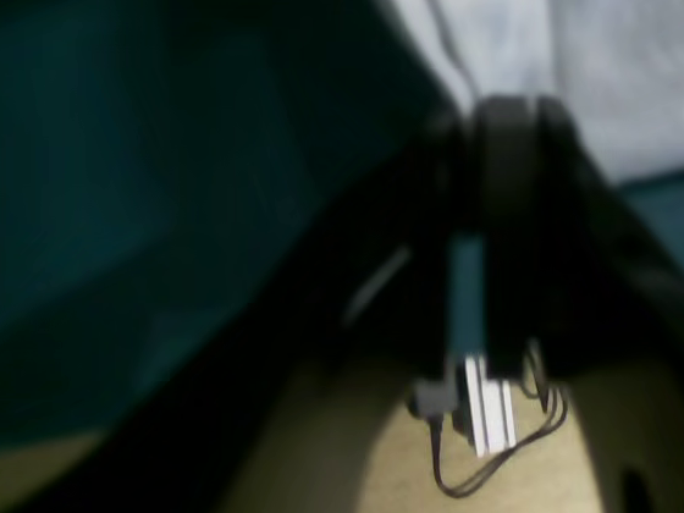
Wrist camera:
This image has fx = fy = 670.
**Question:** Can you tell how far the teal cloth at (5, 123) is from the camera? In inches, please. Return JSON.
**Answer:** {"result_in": 4.6}

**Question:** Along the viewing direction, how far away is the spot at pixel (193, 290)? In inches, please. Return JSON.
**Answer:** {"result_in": 5.0}

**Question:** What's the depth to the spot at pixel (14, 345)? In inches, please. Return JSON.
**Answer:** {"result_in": 5.0}

